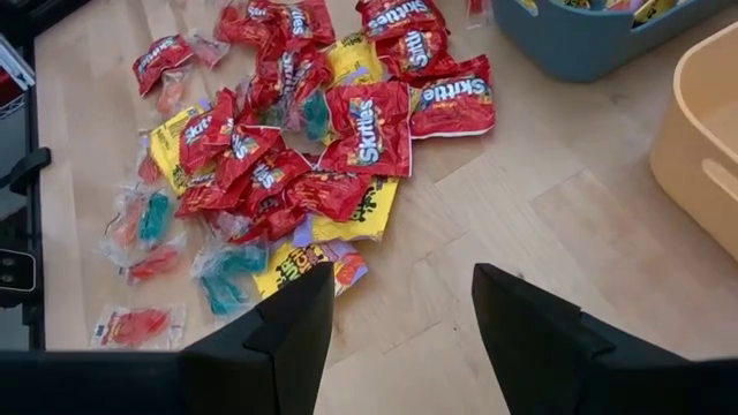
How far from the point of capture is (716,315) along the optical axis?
0.208m

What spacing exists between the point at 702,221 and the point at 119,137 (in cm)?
52.4

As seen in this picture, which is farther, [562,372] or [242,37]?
[242,37]

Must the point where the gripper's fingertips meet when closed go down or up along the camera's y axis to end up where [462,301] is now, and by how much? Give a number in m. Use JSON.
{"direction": "down", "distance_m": 0.042}

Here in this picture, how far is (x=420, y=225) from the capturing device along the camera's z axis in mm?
278

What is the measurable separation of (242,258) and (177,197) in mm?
118

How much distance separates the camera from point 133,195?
0.370m

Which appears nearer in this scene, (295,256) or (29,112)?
(295,256)

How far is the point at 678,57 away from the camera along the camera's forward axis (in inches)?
10.67

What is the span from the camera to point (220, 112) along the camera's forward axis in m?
0.341

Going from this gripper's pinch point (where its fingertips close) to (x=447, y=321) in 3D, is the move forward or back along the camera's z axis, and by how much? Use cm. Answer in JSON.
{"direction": "forward", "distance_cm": 13.9}

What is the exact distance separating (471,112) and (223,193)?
211mm

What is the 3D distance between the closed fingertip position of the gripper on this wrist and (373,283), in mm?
166

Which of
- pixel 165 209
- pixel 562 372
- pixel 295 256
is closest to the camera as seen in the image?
pixel 562 372

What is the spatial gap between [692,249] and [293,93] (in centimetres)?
31.9

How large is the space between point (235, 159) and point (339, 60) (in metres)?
0.134

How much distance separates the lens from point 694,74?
199mm

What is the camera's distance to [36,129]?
0.471 meters

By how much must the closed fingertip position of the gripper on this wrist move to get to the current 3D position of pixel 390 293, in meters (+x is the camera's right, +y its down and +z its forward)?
(0.003, 0.039, 0.156)

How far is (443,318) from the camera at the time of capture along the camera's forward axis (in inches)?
9.81

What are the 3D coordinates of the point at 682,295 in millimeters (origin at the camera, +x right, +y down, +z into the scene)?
(181, 49, 216)

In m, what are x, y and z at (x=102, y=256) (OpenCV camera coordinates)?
(-0.259, 0.043, 0.356)

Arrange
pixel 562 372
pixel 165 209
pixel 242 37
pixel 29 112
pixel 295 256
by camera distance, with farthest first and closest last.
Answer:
pixel 29 112
pixel 242 37
pixel 165 209
pixel 295 256
pixel 562 372

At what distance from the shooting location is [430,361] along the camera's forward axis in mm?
241

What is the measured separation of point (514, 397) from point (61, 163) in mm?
532

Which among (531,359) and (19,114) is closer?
(531,359)

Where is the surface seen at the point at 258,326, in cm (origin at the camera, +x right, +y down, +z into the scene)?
(-2.0, 2.0, 6.6)
